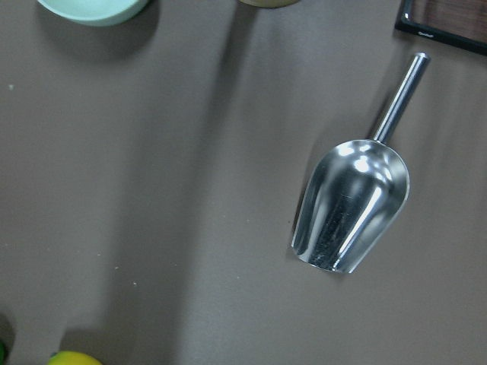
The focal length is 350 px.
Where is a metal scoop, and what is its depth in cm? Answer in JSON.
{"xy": [358, 189], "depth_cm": 35.9}
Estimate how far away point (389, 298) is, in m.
0.394
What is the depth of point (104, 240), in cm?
38.7
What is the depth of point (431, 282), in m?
0.395
